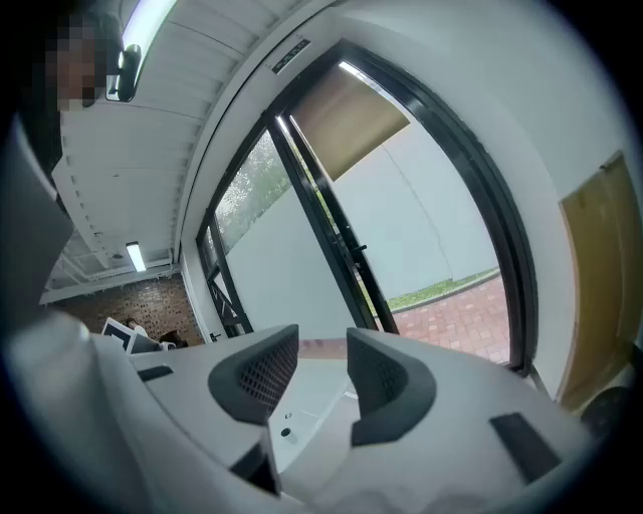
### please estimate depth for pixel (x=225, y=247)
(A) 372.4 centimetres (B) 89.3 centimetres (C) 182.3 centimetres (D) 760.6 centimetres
C

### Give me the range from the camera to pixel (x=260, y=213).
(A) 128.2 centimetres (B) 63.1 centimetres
A

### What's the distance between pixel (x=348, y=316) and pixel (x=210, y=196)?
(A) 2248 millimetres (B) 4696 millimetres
A

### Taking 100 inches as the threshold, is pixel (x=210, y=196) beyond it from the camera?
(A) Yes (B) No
B

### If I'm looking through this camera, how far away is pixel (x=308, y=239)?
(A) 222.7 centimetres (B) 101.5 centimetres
B

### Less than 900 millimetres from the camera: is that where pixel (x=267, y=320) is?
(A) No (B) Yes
A

